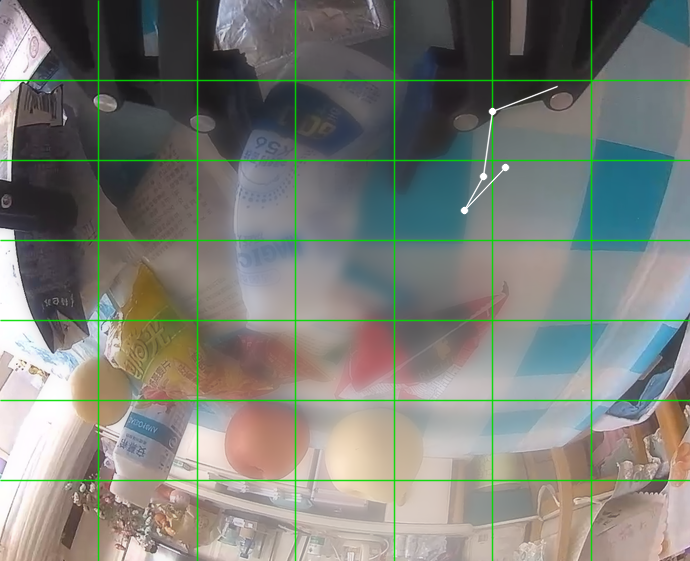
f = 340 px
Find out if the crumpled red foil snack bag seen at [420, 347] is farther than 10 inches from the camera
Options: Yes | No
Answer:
No
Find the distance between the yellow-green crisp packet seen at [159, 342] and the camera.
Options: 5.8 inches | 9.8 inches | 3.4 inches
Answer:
5.8 inches
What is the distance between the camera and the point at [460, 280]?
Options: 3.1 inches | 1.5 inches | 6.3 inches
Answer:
6.3 inches
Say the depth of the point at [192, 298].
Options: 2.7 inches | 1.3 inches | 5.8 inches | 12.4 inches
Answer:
5.8 inches
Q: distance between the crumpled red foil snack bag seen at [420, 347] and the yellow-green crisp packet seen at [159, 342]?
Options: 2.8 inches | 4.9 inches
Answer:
4.9 inches
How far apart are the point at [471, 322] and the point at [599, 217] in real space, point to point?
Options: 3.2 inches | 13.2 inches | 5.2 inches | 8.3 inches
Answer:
3.2 inches
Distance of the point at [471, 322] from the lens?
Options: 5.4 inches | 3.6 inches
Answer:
5.4 inches
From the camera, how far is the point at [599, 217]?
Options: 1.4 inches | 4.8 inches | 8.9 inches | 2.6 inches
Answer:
4.8 inches
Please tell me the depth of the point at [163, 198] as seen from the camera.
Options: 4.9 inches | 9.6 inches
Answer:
4.9 inches
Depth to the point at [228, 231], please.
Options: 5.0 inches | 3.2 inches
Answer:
5.0 inches
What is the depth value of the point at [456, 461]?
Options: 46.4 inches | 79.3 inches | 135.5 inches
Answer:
46.4 inches
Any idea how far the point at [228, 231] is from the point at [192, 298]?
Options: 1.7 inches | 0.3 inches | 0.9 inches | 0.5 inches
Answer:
1.7 inches
